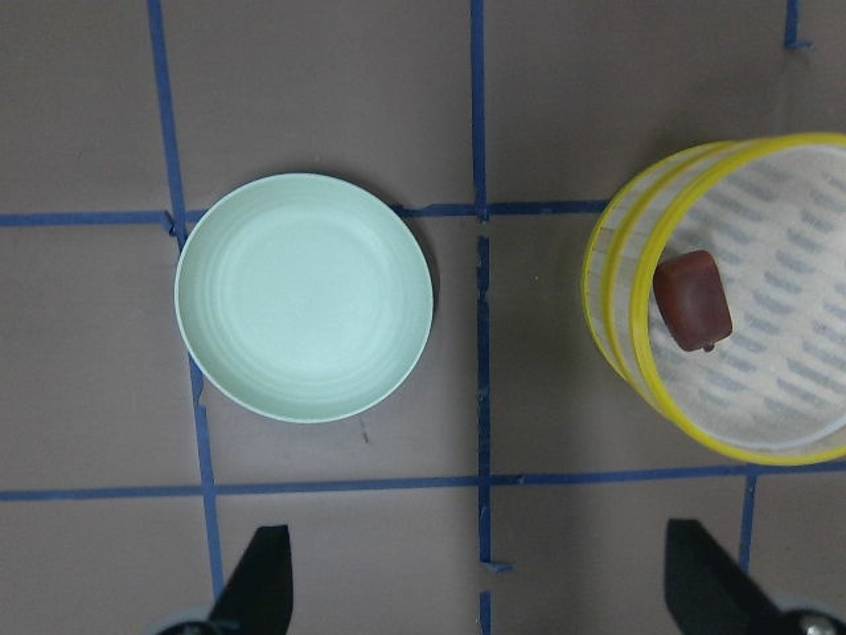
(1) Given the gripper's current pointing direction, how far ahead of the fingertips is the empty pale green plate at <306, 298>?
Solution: Approximately 344 mm.
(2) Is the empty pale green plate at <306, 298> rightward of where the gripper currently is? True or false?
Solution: False
